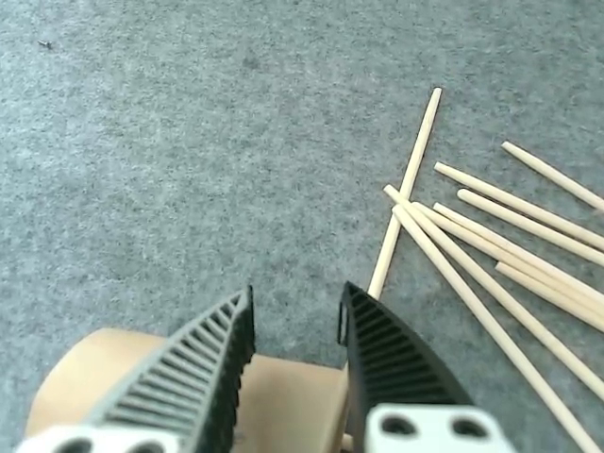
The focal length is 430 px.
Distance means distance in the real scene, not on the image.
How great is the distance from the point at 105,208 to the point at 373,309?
0.154 m

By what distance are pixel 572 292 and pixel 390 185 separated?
9.7 cm

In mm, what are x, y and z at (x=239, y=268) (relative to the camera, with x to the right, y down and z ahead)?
(-29, 19, 201)

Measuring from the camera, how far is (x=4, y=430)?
0.168 m

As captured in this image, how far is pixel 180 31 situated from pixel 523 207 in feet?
0.755

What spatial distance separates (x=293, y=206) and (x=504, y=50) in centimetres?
17.7

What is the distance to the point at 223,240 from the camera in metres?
0.207

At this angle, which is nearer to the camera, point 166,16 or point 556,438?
point 556,438

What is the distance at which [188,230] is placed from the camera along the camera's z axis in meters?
0.209

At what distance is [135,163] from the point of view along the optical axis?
0.227m

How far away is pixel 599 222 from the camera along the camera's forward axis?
0.217m

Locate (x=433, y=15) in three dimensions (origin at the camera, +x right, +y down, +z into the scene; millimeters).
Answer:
(89, -142, 287)

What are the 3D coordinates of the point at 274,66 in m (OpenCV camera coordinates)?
(-0.017, -0.099, 0.263)

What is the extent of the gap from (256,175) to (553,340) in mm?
158

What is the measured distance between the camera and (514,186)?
0.741ft

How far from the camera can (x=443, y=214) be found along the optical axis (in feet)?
0.702

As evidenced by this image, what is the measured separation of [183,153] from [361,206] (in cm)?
10.0

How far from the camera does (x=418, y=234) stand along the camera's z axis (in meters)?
0.205

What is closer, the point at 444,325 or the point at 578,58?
the point at 444,325

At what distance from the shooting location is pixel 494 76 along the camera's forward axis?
262 millimetres

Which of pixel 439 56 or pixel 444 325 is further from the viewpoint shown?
pixel 439 56
